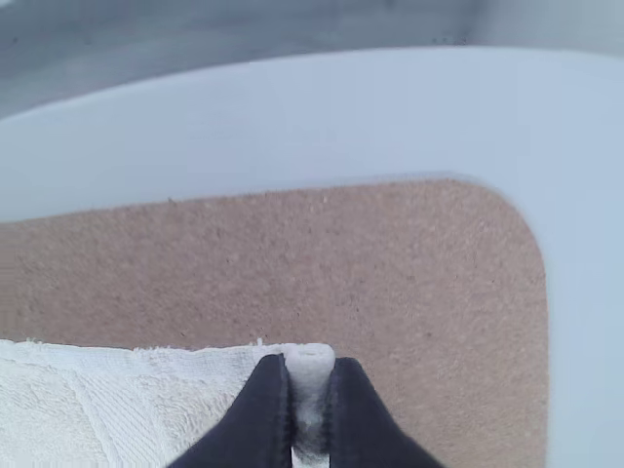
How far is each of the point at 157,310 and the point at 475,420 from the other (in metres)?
0.14

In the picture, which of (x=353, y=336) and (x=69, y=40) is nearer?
(x=353, y=336)

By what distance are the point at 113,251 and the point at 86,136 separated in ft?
0.18

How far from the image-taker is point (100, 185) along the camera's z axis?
0.21m

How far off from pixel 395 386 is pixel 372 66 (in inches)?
5.17

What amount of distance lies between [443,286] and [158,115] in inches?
5.45

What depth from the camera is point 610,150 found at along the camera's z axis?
20.6cm

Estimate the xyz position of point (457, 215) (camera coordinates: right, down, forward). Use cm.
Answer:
(5.4, -1.2, 20.5)

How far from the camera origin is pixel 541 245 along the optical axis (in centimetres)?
20.3

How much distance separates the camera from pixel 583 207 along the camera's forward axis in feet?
0.67

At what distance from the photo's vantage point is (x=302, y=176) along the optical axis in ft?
0.69

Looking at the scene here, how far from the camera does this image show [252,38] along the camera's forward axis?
230 millimetres

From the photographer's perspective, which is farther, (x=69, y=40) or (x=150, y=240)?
(x=69, y=40)

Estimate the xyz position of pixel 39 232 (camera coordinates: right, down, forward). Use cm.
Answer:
(-12.7, -0.6, 21.3)

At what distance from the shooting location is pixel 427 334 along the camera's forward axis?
20.2 cm

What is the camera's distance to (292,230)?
207 millimetres

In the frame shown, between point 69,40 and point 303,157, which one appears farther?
point 69,40

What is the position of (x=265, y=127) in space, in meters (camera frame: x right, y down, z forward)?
(-0.022, -0.048, 0.214)

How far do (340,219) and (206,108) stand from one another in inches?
2.93

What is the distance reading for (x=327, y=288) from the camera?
0.20m
